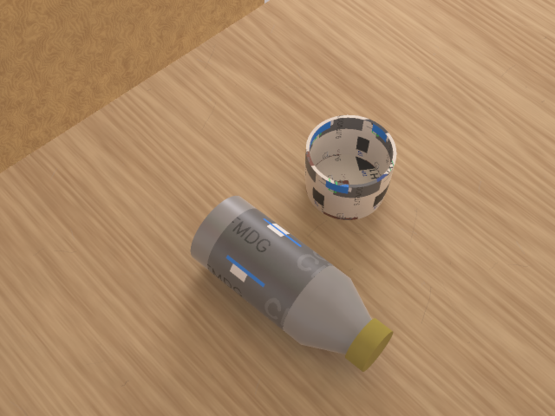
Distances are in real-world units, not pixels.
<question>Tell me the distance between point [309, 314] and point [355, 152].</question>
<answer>15.7 cm</answer>
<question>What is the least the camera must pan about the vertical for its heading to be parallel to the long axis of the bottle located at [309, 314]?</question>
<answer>50 degrees</answer>
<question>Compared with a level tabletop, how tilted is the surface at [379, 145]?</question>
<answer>89 degrees</answer>
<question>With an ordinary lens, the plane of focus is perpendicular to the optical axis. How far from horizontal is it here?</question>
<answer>33 degrees</answer>
